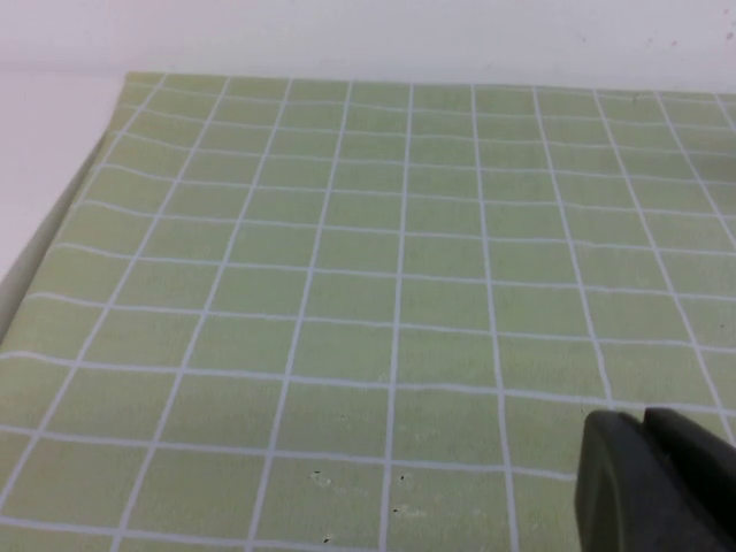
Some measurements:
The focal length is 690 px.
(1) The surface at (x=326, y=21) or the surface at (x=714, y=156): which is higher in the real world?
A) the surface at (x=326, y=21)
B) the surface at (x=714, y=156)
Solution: A) the surface at (x=326, y=21)
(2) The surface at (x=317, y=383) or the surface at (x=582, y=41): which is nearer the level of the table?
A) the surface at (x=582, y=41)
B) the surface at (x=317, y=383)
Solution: B) the surface at (x=317, y=383)
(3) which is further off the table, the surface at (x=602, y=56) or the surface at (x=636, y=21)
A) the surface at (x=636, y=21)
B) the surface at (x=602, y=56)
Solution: A) the surface at (x=636, y=21)
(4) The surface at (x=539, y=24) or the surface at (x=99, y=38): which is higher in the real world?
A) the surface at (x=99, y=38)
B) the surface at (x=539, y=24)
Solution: B) the surface at (x=539, y=24)
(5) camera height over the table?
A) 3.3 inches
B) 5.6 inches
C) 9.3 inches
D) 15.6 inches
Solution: C) 9.3 inches
